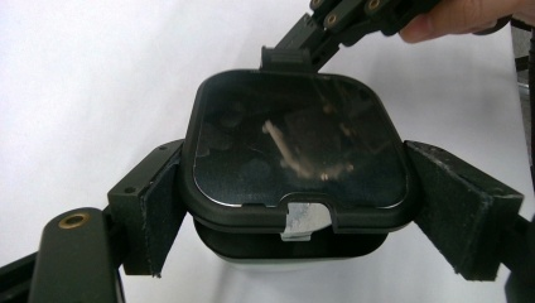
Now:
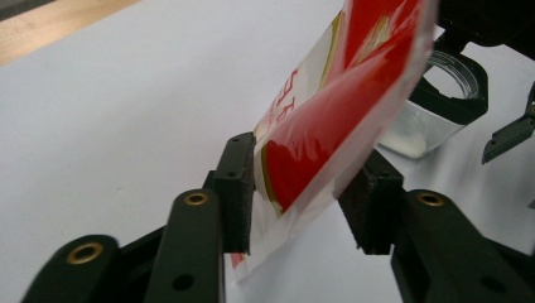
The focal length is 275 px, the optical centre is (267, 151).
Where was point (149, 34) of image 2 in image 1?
out of view
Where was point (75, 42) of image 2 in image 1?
out of view
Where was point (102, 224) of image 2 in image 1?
out of view
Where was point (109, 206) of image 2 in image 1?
out of view
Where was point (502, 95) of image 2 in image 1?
[430, 65]
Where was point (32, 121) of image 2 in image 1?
out of view
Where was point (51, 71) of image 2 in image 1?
out of view
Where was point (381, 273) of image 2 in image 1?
out of view
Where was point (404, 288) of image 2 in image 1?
on the gripper
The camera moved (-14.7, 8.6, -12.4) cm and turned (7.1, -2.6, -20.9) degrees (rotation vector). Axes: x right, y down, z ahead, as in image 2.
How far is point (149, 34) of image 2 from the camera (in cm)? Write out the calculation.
Match in image 1: out of view, so can't triangulate
Estimated depth ≈ 29.2 cm
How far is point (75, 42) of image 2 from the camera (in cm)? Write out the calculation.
Match in image 1: out of view, so can't triangulate
Estimated depth ≈ 26.7 cm
